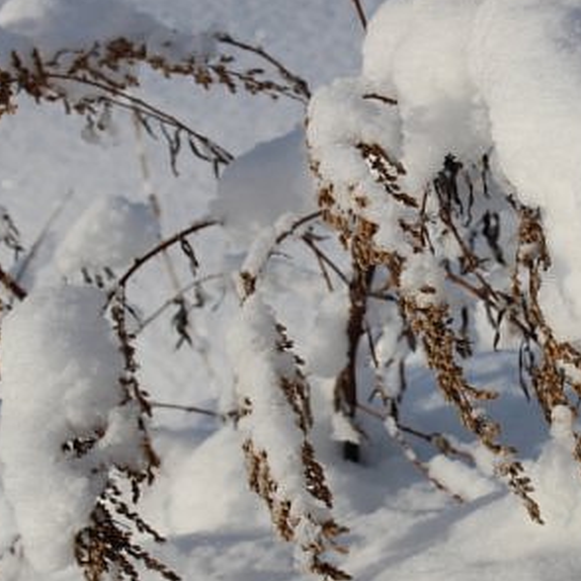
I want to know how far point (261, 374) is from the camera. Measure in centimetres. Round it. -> 83 cm
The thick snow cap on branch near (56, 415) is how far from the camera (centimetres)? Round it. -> 83 cm
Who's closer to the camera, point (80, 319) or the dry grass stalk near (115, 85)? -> point (80, 319)
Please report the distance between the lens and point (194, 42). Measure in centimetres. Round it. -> 105 cm
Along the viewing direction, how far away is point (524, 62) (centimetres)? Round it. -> 74 cm
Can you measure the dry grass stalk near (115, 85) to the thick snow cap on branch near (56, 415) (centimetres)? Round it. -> 29 cm
